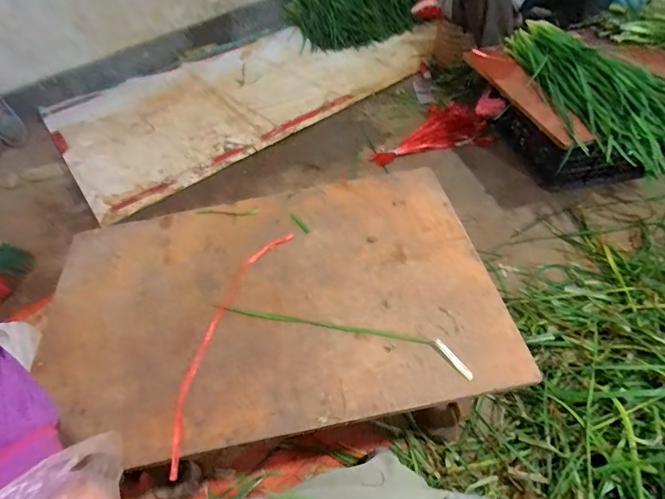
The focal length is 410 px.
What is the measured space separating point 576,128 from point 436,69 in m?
0.93

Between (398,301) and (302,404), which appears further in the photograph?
(398,301)

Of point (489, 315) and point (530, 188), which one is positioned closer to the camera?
point (489, 315)

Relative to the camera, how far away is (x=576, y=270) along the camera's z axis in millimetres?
960

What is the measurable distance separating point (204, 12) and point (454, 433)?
263.6cm

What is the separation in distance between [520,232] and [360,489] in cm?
89.0

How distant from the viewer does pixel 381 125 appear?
1493mm

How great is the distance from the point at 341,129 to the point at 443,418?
1.09 meters

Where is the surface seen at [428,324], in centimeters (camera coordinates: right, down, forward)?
(12.3, 9.6, 52.4)

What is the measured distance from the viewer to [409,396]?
46.2 centimetres

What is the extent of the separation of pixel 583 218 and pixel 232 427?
1.01 metres

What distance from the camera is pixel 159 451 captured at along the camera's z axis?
1.490ft

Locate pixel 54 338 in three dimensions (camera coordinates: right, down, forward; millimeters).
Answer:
(-385, 123, 563)

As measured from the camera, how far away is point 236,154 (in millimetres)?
1453

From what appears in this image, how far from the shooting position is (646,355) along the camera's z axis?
73.7 centimetres

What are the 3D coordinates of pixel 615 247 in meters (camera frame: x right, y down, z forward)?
(0.684, -0.005, 0.985)

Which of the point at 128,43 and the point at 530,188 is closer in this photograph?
the point at 530,188

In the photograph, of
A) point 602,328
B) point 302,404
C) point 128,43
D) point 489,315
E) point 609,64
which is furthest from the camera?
point 128,43

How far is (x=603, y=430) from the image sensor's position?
635 mm

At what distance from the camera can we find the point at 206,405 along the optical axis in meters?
0.48

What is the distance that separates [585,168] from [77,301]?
3.947 feet

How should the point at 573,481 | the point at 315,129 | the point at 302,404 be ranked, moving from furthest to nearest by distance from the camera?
1. the point at 315,129
2. the point at 573,481
3. the point at 302,404

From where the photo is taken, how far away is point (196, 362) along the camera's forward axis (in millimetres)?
515
